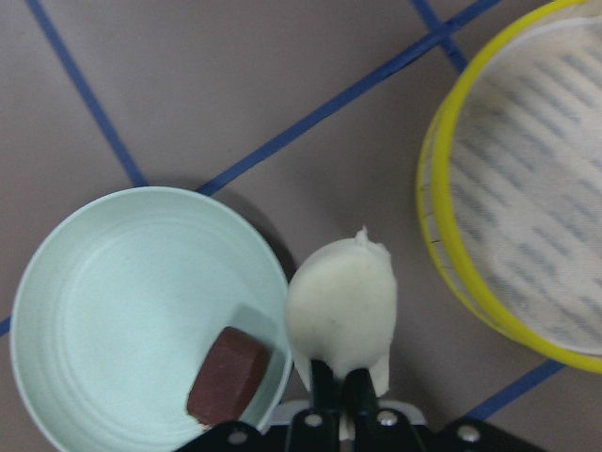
> How far does the camera sit from pixel x=36, y=374, in mm? A rough figure will do. Write numbers in words.
Three hundred eight millimetres.
> So how far is pixel x=499, y=327 from pixel x=105, y=354, in mm? A rough figure will do. Write numbers in words.
Two hundred seventy-three millimetres.
> Distance of pixel x=266, y=237 from the lens, in mm? A rough figure will do. Write numbers in words.
Three hundred eighteen millimetres.
> how far away is pixel x=105, y=354 from the camera in this shot
I need it in mm. A rough figure will do. Write numbers in words.
Three hundred twenty millimetres.
> Compute the depth of pixel x=268, y=103 in camera coordinates. I need it in mm. A rough figure will do. Write numbers in words.
Three hundred twenty-four millimetres.
> distance from pixel x=268, y=103 to pixel x=266, y=237, in mm? A rough figure will do. Write numbers in words.
One hundred millimetres.
> What's the camera depth reading for pixel x=220, y=29, in mm? A rough figure will do. Write numbers in words.
Three hundred thirty millimetres.
